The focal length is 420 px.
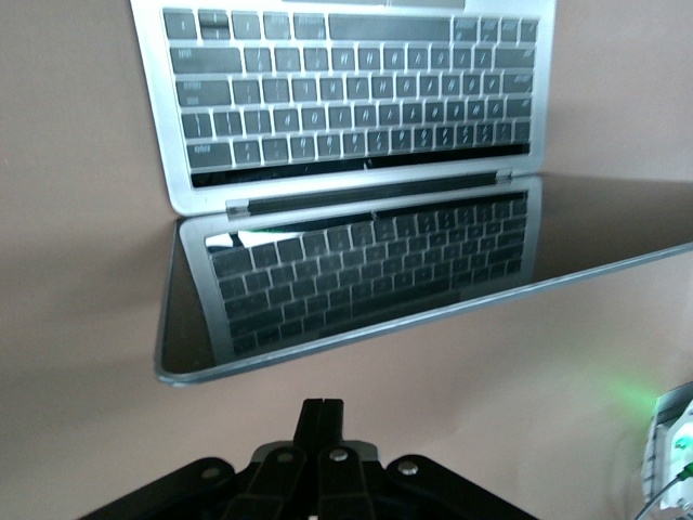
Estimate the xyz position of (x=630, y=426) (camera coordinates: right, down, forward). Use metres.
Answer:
(0.376, 0.216, 0.557)

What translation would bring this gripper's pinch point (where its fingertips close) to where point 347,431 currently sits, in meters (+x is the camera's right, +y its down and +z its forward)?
(0.008, 0.091, 0.220)

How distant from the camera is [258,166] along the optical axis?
0.283 metres

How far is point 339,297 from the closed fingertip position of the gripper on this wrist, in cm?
5.0

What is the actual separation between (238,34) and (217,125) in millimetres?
56

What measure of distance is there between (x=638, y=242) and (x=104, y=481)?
38.8cm

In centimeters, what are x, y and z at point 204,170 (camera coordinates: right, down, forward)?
(-9.5, -6.1, 27.2)

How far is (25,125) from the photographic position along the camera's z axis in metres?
0.236

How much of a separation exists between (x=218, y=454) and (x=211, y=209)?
20.3 centimetres

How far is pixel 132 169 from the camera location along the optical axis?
0.261m

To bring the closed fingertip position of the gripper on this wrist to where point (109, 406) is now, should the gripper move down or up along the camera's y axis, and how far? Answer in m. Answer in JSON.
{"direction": "down", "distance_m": 0.040}

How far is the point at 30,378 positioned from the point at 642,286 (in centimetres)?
58.6

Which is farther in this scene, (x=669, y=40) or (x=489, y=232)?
(x=669, y=40)

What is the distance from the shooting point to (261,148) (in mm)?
281

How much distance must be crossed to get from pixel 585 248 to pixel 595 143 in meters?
0.243

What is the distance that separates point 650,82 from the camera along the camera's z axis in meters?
0.391

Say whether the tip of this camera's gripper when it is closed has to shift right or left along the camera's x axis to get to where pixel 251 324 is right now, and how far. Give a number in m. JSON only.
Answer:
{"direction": "left", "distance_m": 0.025}

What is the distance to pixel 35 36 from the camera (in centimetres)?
22.6

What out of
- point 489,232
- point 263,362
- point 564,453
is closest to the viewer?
point 263,362

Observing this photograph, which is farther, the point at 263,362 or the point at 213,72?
the point at 213,72

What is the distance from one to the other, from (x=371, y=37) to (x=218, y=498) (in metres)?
0.285

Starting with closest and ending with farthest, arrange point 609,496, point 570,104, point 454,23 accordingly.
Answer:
point 454,23, point 570,104, point 609,496

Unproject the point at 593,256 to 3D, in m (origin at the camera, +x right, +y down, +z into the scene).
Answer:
(0.113, -0.004, 0.193)

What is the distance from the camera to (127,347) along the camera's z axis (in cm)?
29.1

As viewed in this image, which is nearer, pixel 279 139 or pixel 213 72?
pixel 213 72

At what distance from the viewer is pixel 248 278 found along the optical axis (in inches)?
7.32

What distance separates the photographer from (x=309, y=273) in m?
0.191
